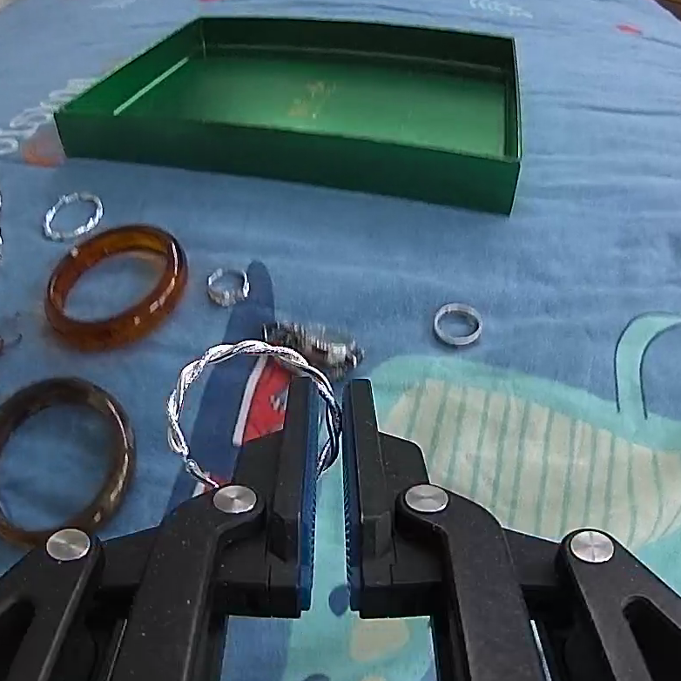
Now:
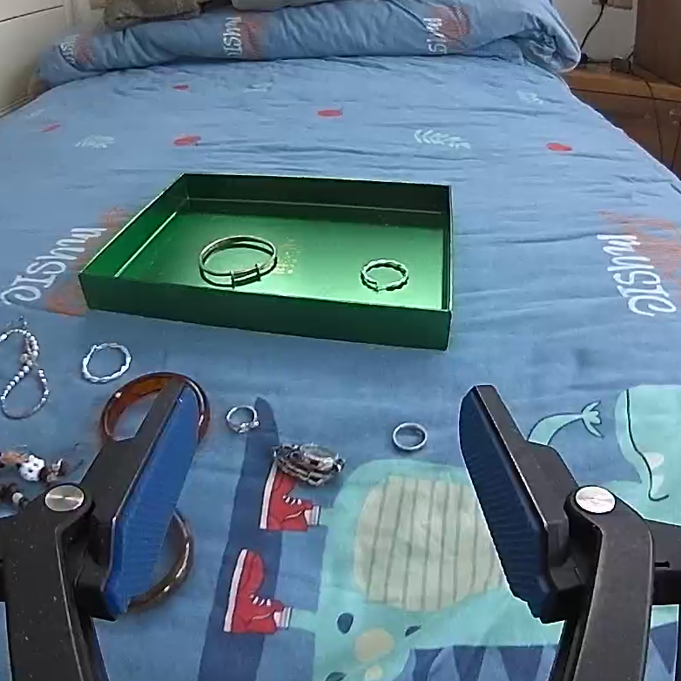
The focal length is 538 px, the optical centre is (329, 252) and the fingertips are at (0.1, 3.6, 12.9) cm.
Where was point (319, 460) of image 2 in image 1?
[327, 348]
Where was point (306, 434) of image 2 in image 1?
[312, 312]
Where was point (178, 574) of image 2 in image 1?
[110, 498]
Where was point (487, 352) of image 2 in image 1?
[561, 223]
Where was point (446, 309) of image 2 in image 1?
[511, 160]
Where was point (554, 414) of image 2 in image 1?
[650, 312]
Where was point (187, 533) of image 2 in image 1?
[129, 441]
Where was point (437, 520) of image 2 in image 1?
[490, 450]
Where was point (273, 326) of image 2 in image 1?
[285, 173]
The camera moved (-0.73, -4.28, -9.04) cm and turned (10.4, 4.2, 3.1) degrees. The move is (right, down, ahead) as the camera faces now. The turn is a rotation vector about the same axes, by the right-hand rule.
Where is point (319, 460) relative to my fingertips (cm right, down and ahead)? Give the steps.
In image 1: (327, 348)
Lens distortion: small
With the camera's turn undone = (327, 348) rotated by (-10.4, -4.2, -3.1) degrees = (295, 455)
Shift in x = 295 - 319 = -24 px
Pixels from centre = 295 - 329 = -34 px
Depth = (focal length * move right - pixels from centre * move ahead) / shift = (538 * (-0.73) - (-34) * (-9.04)) / (-24) = (-392.74 - 307.36) / (-24) = -700.1 / (-24) = 29.2 cm
Right of the camera: about -0.6 cm
Down from the camera: about 11.9 cm
Offset = (right, down, depth) - fingertips = (-0.6, 11.9, 29.2) - (0.1, 3.6, 12.9) = (-0.7, 8.3, 16.3) cm
Between the fingers? no
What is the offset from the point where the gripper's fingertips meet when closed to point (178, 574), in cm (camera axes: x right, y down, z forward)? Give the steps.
In image 1: (110, 498)
Lens distortion: noticeable, but triangulation still works here
With the camera's turn undone = (110, 498) rotated by (-10.4, -4.2, -3.1) degrees = (53, 655)
Shift in x = 53 - 178 = -125 px
Pixels from centre = 53 - 329 = -276 px
Depth = (focal length * move right - pixels from centre * move ahead) / shift = (538 * (-0.73) - (-276) * (-9.04)) / (-125) = (-392.74 - 2495.04) / (-125) = -2887.78 / (-125) = 23.1 cm
Right of the camera: about -7.7 cm
Down from the camera: about 16.4 cm
Offset = (right, down, depth) - fingertips = (-7.7, 16.4, 23.1) - (0.1, 3.6, 12.9) = (-7.8, 12.8, 10.2) cm
Between the fingers? no
